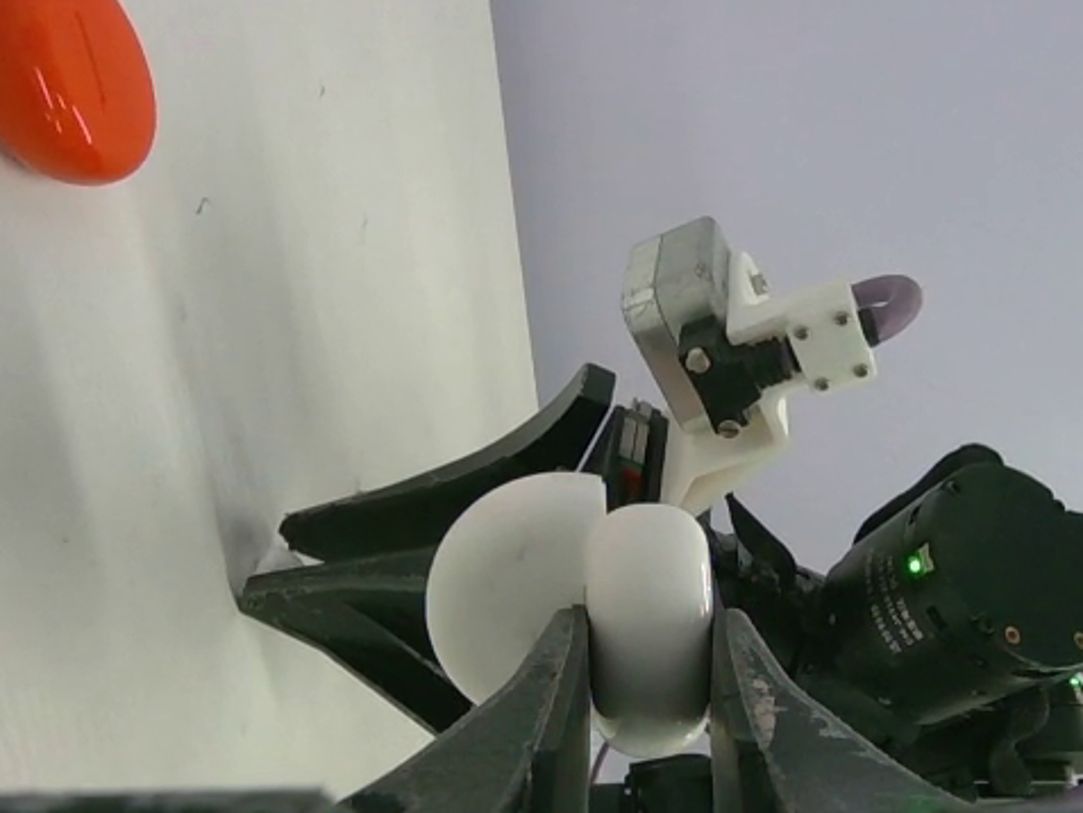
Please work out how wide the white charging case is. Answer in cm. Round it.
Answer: 2 cm
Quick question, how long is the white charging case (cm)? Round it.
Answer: 4 cm
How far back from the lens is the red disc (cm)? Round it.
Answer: 18 cm
